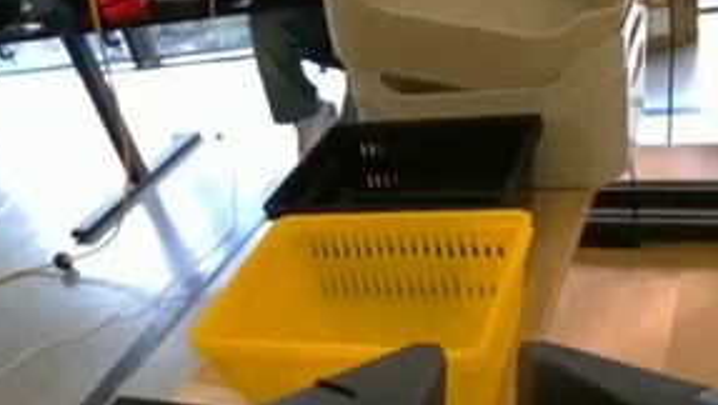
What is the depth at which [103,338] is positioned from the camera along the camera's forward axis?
2.48 meters

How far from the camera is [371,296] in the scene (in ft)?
1.54

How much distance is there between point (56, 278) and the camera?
287.9 cm

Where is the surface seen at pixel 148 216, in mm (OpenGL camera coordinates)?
(-799, -57, -3160)

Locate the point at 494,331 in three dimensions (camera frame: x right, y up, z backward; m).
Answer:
(0.061, -0.058, -0.362)

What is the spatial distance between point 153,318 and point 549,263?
2.17 metres

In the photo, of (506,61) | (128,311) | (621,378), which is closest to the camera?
(621,378)

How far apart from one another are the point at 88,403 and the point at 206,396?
192.7 cm

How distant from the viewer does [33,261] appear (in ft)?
9.91

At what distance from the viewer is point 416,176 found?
54.6 cm

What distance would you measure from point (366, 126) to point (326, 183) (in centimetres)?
5.1

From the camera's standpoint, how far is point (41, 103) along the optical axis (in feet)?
15.05

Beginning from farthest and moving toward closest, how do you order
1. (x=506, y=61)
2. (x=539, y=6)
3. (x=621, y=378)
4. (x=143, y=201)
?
(x=143, y=201) > (x=539, y=6) > (x=506, y=61) > (x=621, y=378)

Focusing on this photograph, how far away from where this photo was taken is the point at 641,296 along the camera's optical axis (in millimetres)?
670

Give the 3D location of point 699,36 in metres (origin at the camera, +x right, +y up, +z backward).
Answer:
(1.244, 0.606, -2.913)

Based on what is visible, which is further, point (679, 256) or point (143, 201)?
point (143, 201)

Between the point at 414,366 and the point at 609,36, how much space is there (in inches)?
17.51

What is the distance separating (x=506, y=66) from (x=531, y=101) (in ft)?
0.09

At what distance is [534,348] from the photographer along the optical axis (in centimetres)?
10.2

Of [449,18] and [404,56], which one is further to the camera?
[449,18]

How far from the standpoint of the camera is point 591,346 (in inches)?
24.97

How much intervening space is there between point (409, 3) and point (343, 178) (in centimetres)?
15.8

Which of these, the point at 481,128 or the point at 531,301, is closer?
the point at 531,301
